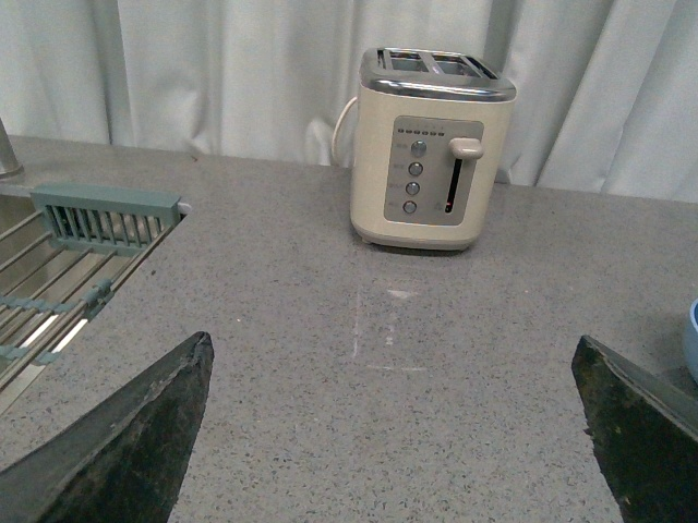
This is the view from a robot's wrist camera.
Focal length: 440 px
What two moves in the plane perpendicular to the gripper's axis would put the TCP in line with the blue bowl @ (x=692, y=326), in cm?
26.2 to the right; 14.4 down
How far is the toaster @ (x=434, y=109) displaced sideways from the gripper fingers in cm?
6.9 to the right
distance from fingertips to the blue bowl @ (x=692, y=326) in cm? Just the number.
35.6
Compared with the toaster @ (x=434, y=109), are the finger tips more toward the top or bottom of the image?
bottom
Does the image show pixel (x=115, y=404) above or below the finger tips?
below
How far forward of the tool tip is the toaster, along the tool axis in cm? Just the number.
33.6
